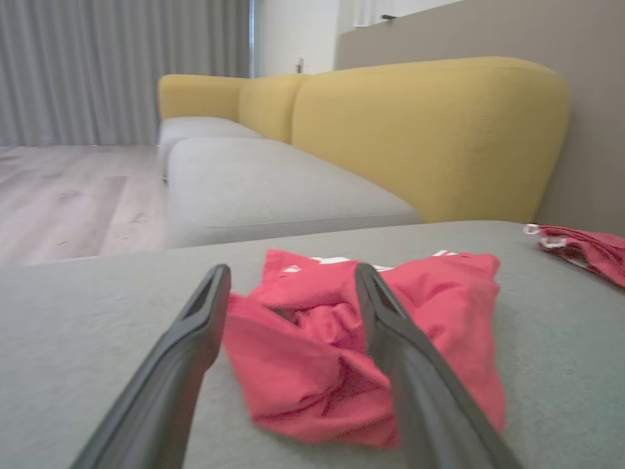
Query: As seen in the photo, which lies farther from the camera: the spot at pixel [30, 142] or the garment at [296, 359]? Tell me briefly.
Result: My answer is the spot at pixel [30, 142].
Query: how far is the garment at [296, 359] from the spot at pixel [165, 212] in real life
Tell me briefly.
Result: Looks like 1.53 meters.
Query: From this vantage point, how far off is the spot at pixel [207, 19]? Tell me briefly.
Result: Roughly 3.06 meters.
